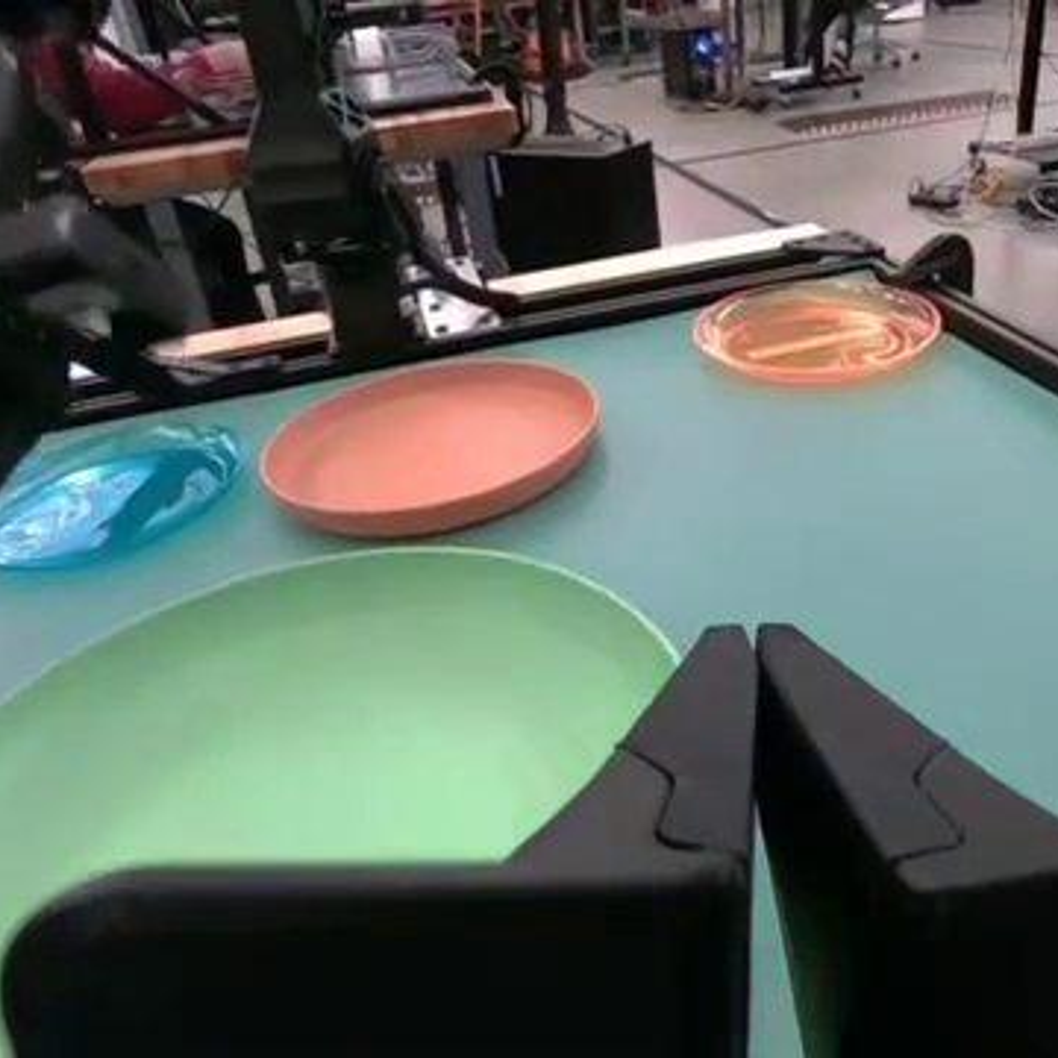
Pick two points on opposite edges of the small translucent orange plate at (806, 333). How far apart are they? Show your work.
Real span: about 15.6 cm
Opposite edges: (695, 332), (938, 332)
Apparent span = 938 - 695 = 243 px
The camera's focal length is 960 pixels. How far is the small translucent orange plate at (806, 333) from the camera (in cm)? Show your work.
Distance from the camera = focal length * real span / apparent span = 960 * 15.6 / 243 = 61.6 cm
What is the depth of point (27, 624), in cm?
43.8
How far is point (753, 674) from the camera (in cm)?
9.1
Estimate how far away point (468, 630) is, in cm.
37.1
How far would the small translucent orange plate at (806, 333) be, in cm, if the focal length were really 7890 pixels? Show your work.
Distance from the camera = focal length * real span / apparent span = 7890 * 15.6 / 243 = 506.5 cm
